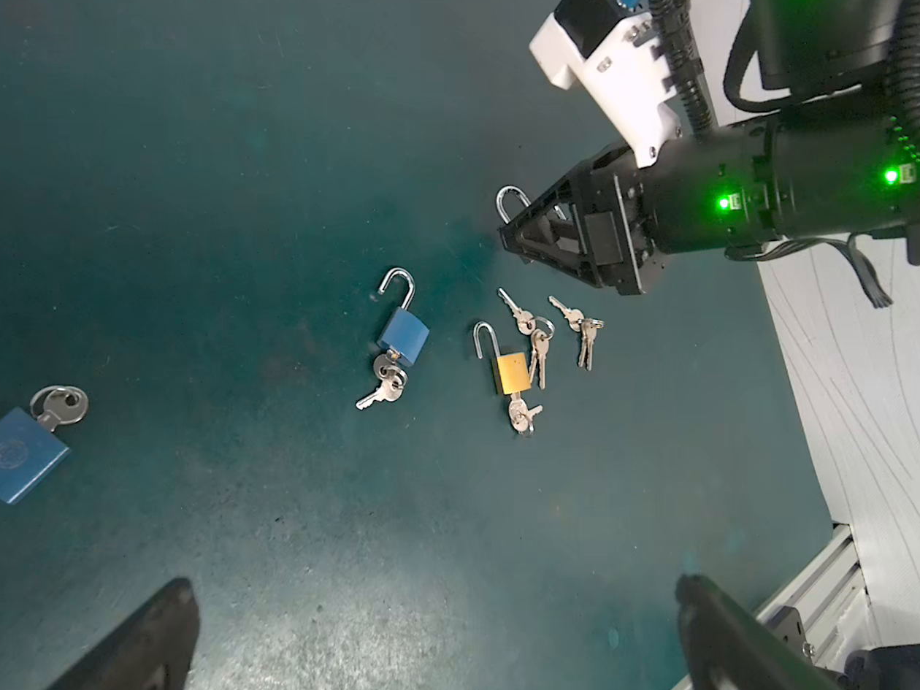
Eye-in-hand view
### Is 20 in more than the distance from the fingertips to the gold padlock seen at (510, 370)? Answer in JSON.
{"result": true}

